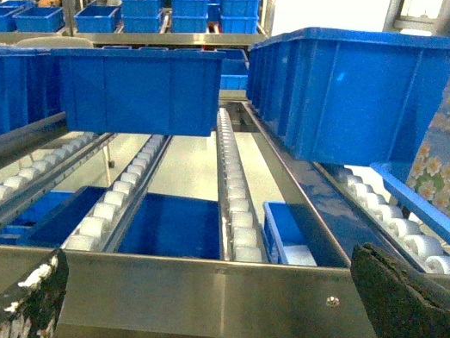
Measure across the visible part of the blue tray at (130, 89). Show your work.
True size ~ 33.0 cm
Opposite edges: (61, 87), (218, 93)
Size in pixels = sqrt((218 - 61)**2 + (93 - 87)**2) = 157 px
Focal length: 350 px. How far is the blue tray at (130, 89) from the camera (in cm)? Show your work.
Depth = focal length * true size / size in pixels = 350 * 33.0 / 157 = 73.6 cm
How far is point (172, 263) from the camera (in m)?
0.258
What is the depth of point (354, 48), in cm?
42.6
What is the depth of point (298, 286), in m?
0.242
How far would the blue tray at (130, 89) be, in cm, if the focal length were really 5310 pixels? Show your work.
Depth = focal length * true size / size in pixels = 5310 * 33.0 / 157 = 1116.1 cm
